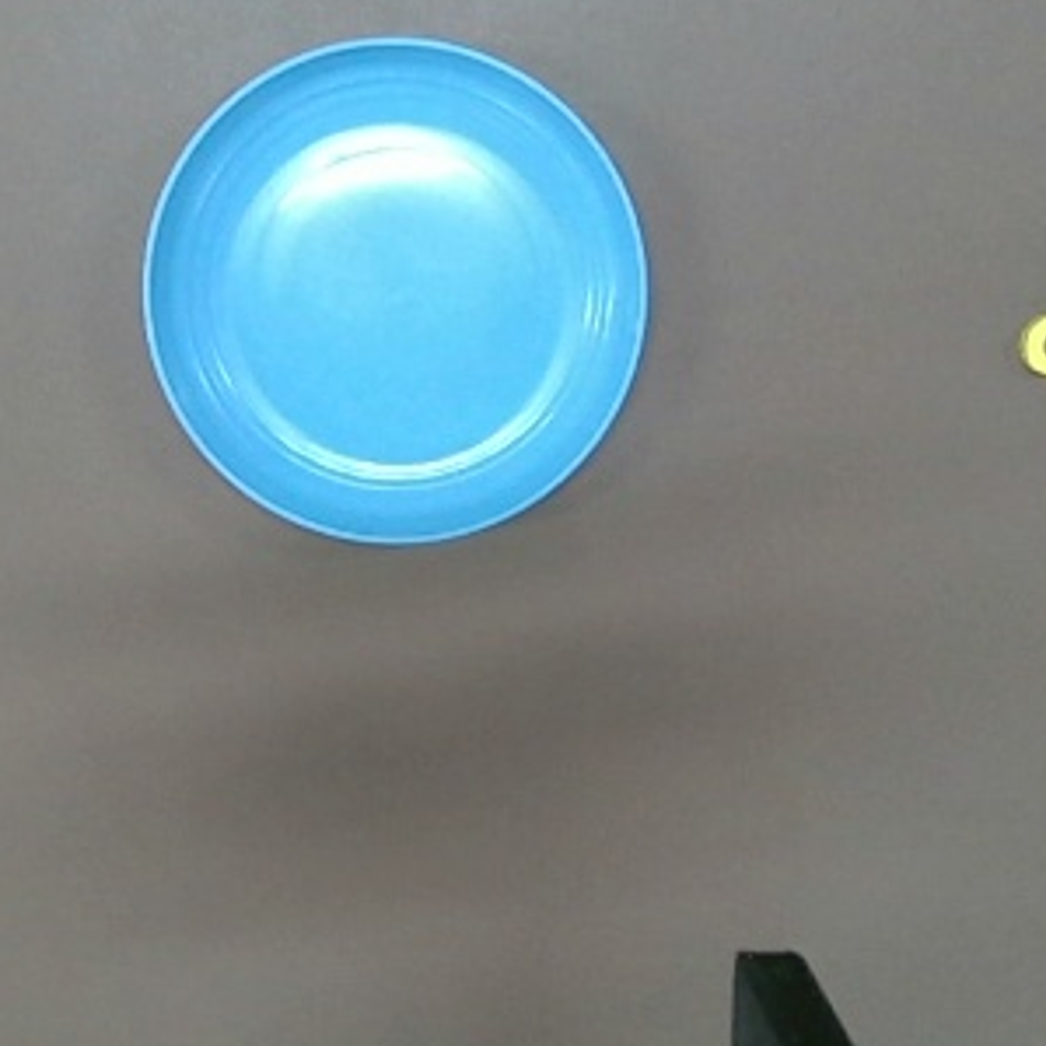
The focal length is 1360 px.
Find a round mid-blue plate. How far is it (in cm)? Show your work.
Location: (393, 288)
Opposite edges: (395, 40), (395, 543)
Size in pixels = 543 − 40 = 503 px
Real size ≈ 19.7 cm
Depth = focal length × real size / size in pixels = 1360 × 19.7 / 503 = 53.3 cm
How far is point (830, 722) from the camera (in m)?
0.590
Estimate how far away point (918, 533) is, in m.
0.574
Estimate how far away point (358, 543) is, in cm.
57.5
